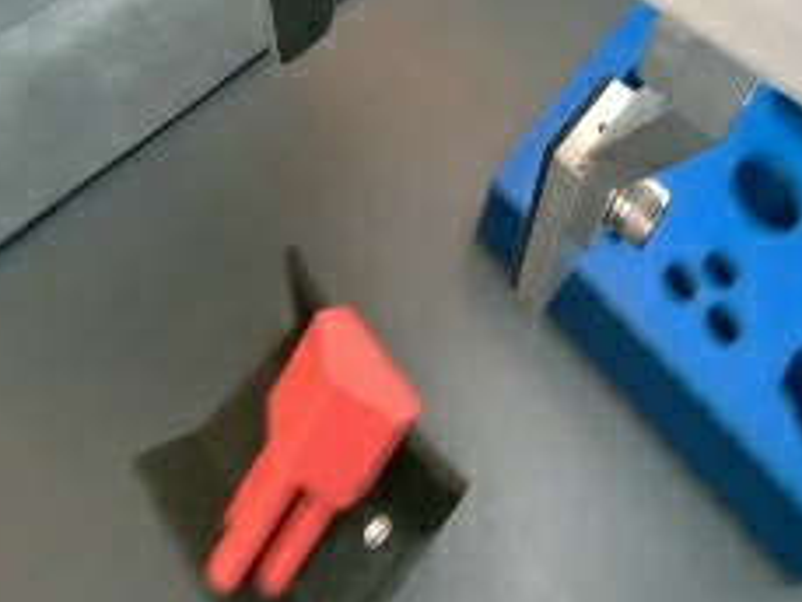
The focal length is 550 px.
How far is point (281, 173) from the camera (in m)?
0.38
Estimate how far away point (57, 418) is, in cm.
30.5
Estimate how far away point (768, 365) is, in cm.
28.7
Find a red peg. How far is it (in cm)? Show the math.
Location: (341, 404)
Endpoints: (267, 439), (357, 499)
Size in the image = sqrt((357 - 267)^2 + (499 - 439)^2) = 108 px
Actual size ≈ 4.4 cm
Distance = focal length * actual size / size in the image = 550 * 4.4 / 108 = 22.4 cm
